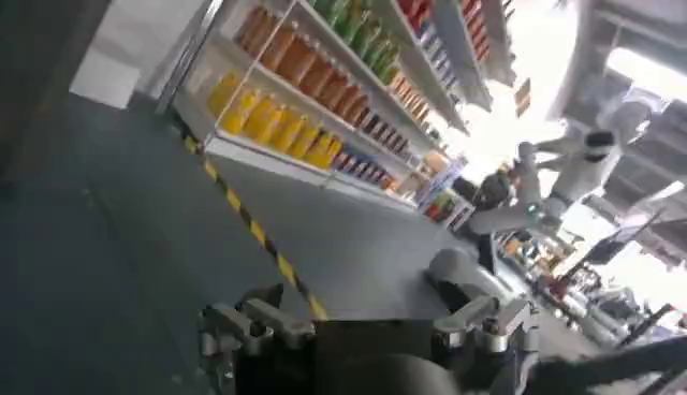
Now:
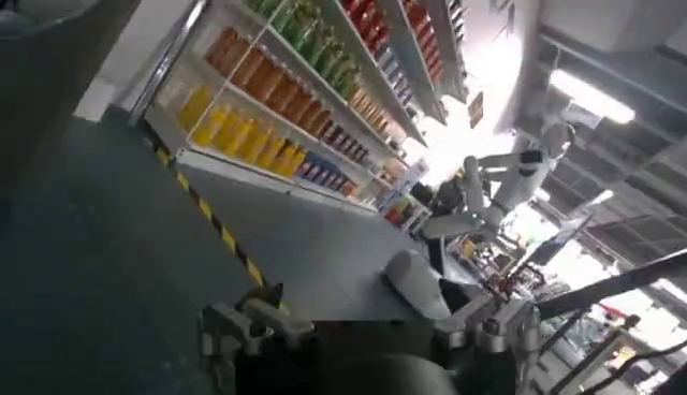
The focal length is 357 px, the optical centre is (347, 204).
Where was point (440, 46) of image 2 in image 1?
[487, 22]
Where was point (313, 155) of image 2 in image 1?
[350, 145]
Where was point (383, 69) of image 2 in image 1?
[424, 49]
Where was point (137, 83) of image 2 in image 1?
[165, 68]
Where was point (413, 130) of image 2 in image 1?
[456, 118]
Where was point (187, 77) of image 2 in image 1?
[216, 61]
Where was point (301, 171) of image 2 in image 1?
[336, 162]
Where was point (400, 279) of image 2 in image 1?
[445, 278]
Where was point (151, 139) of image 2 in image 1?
[180, 127]
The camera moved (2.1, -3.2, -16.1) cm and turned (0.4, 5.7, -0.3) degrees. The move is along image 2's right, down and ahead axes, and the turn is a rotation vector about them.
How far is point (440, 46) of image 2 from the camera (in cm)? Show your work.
In image 1: (487, 22)
Lens distortion: small
With the camera's turn undone = (487, 22) rotated by (-0.4, -5.7, 0.3) degrees = (448, 32)
Disparity in y = 32 - 46 = -14 px
Pixels from centre = 32 - 204 = -172 px
Depth = (focal length * move down - pixels from centre * move ahead) / disparity = (357 * (-3.2) - (-172) * (-16.1)) / (-14) = (-1142.4 - 2769.2) / (-14) = -3911.6 / (-14) = 279.4 cm
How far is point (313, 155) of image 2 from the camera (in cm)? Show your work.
In image 1: (350, 145)
Lens distortion: small
With the camera's turn undone = (350, 145) rotated by (-0.4, -5.7, 0.3) degrees = (315, 147)
Disparity in y = 147 - 155 = -8 px, too small to triangulate
Depth ~ 276.7 cm
